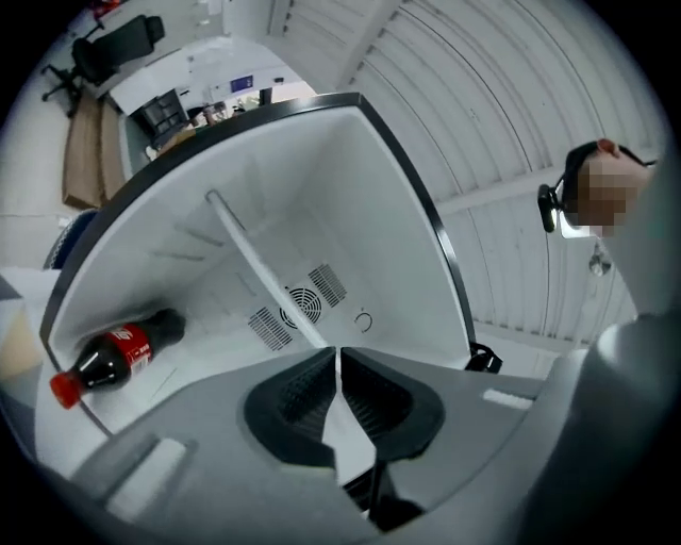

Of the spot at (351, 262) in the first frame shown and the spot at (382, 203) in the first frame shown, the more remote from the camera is the spot at (351, 262) in the first frame shown.
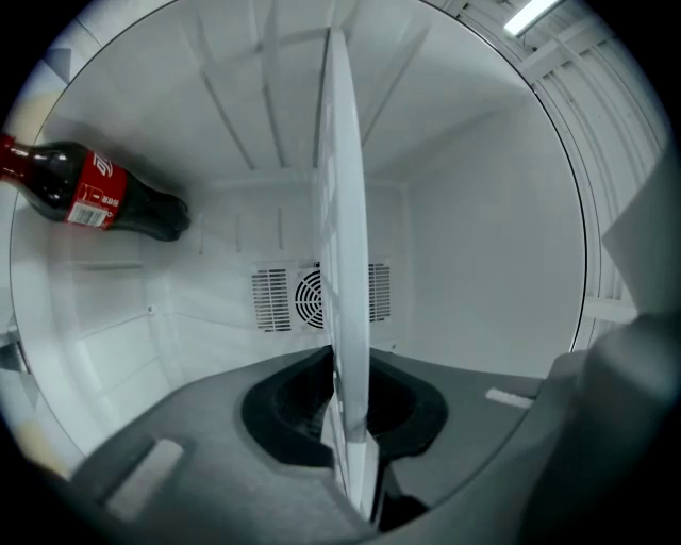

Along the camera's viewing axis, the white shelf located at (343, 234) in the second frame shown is 62 mm out.
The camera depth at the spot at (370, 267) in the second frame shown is 230 mm.
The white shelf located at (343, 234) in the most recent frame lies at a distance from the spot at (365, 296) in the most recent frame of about 26 mm.
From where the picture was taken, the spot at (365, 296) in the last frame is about 64 mm away.
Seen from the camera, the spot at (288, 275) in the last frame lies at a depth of 208 mm.
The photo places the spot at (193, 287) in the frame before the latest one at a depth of 231 mm.
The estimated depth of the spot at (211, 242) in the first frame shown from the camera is 190 mm.
